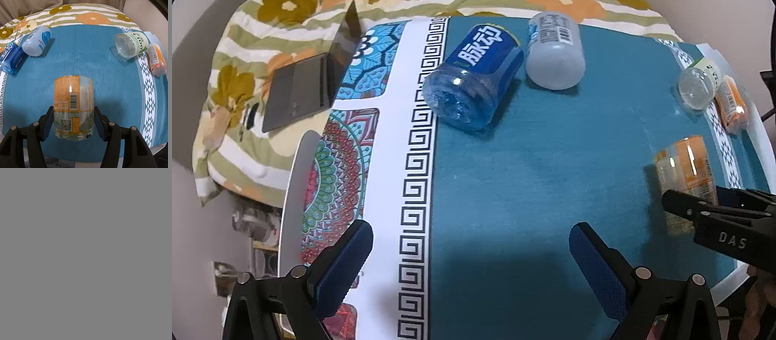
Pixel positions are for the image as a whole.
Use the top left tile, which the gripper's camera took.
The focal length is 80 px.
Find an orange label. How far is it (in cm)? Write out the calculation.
Location: (73, 104)
Endpoints: (66, 111), (66, 76)
Span in the image = 111 − 76 = 35 px
Actual span ≈ 4.1 cm
Distance from the camera = focal length × actual span / span in the image = 80 × 4.1 / 35 = 9.4 cm
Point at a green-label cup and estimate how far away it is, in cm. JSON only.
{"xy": [131, 44], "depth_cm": 11.1}
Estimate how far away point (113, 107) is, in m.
0.14
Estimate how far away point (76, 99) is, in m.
0.09
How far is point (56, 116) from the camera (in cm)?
9.3
